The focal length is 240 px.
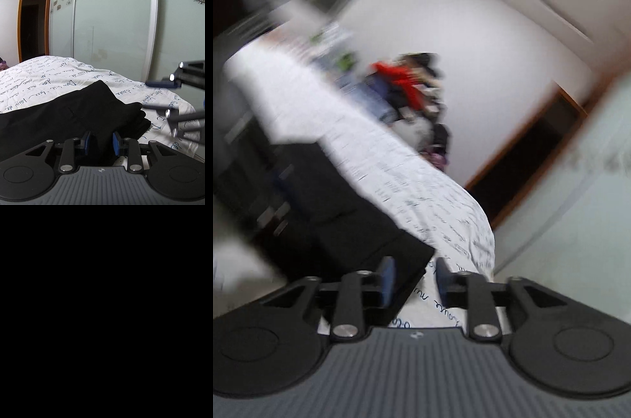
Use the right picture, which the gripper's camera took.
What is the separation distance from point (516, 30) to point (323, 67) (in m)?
2.46

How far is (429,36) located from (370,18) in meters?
0.97

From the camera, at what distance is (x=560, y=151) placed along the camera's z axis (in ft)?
5.12

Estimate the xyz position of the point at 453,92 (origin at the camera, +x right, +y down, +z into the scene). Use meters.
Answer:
(0.382, -1.395, 2.626)

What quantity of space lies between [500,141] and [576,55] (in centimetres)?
167.6

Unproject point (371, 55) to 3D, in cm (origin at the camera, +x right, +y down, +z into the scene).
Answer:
(-69.0, -209.4, 272.8)

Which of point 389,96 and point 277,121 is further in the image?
point 389,96

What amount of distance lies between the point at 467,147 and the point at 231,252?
2796 mm

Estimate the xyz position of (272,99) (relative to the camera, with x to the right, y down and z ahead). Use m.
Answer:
(-0.317, -0.234, 0.400)

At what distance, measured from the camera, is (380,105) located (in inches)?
58.32

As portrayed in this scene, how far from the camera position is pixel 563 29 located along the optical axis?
6.268ft

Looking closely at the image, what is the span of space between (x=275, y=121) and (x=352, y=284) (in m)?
0.39

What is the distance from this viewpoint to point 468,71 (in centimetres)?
252.5

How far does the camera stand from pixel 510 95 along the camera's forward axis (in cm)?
248.7

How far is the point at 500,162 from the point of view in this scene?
2.78m

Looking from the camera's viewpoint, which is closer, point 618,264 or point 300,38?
point 618,264

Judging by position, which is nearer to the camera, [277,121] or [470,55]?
[277,121]

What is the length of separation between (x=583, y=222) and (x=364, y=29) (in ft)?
11.55

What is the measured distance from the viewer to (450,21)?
2.41m

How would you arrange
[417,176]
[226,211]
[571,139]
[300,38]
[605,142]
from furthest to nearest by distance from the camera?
[300,38]
[571,139]
[605,142]
[417,176]
[226,211]

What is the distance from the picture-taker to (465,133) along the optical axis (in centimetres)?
270.8

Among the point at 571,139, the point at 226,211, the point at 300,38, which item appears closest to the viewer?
the point at 226,211

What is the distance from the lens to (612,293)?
1.232ft
